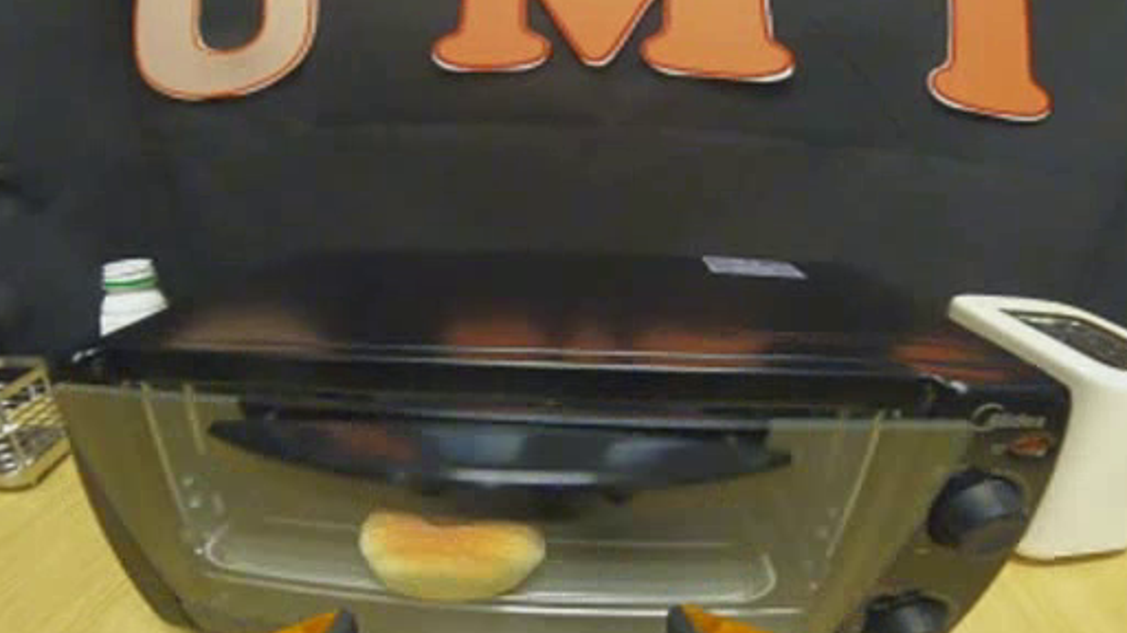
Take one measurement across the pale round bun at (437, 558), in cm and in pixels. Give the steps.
Real span ≈ 6.9 cm
Opposite edges: (359, 551), (536, 568)
Span in pixels = √((536 − 359)² + (568 − 551)²) = 178 px
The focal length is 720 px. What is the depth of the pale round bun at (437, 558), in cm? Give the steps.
Depth = focal length × real span / span in pixels = 720 × 6.9 / 178 = 27.9 cm
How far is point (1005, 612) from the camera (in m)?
0.322
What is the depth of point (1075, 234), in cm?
63.6
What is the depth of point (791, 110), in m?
0.650
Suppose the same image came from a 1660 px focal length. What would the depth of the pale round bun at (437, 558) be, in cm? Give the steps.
Depth = focal length × real span / span in pixels = 1660 × 6.9 / 178 = 64.3 cm
